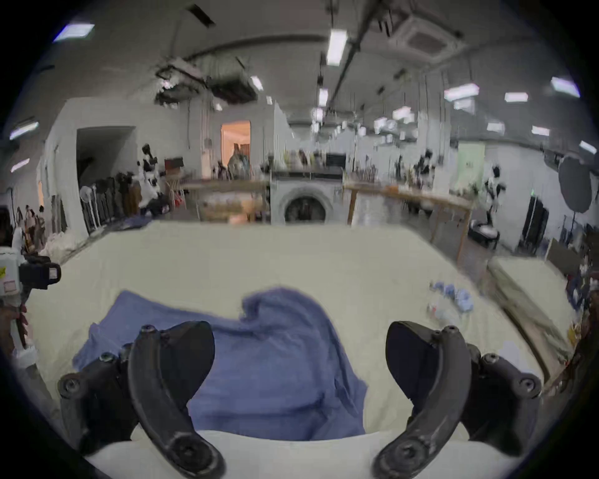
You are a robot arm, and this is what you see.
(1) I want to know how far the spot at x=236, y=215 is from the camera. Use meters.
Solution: Around 1.577 m
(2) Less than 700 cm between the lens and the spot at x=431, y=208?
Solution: Yep
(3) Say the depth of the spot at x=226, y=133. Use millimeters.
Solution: Around 5410 mm
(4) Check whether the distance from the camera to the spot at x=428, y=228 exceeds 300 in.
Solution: Nope
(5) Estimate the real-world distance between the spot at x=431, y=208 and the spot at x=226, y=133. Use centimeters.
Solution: Around 687.9 cm
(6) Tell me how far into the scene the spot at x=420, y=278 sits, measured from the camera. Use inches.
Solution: Around 20.9 in
